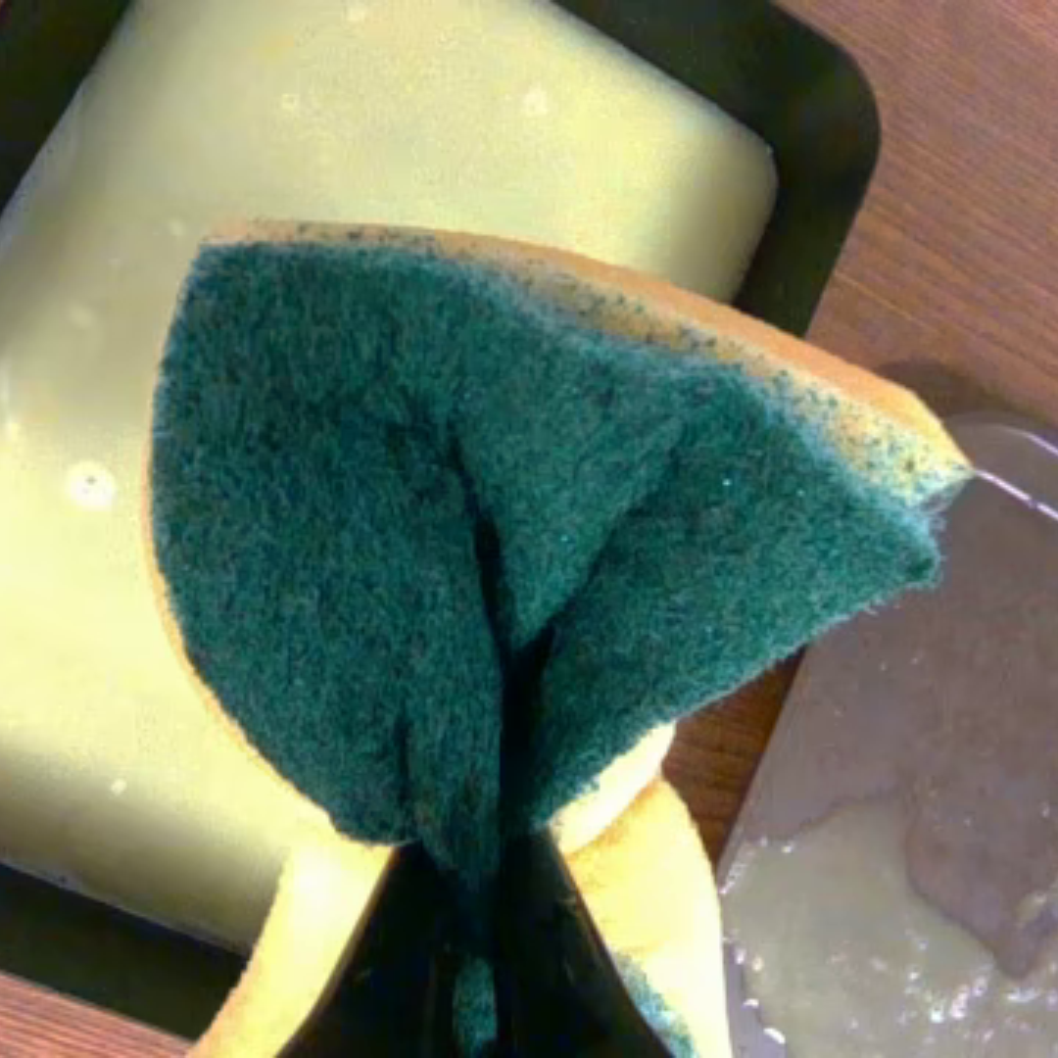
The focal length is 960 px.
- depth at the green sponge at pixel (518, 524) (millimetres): 86
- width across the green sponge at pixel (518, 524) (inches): 2.1
